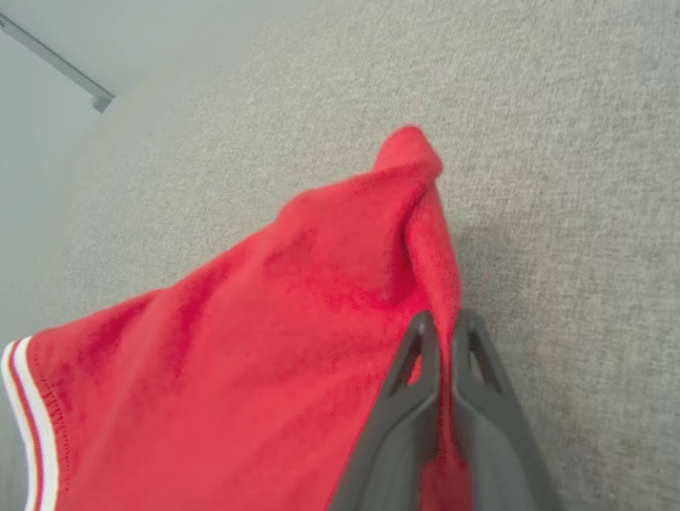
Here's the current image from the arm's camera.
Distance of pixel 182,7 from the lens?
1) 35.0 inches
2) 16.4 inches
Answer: 1)
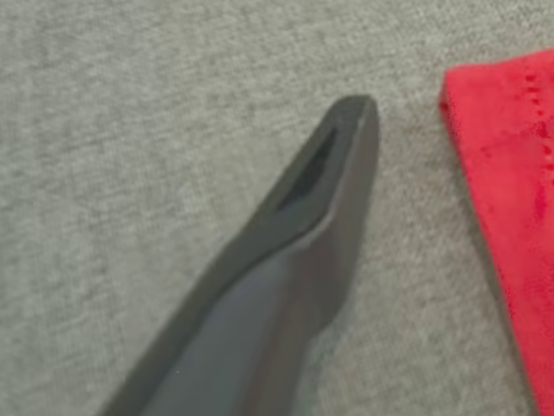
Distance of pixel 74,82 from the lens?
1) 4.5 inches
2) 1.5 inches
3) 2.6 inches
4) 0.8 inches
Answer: 1)
